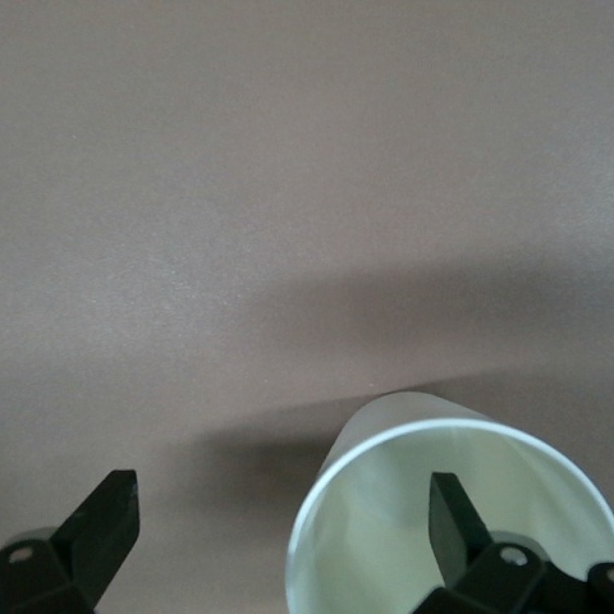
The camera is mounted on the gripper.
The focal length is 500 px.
left or right from the jaws to the cup = Right.
the cup approach depth from fingertips = 0.4 inches.
Vertical end effector aim correction toward the cup (wrist cam) = Down.
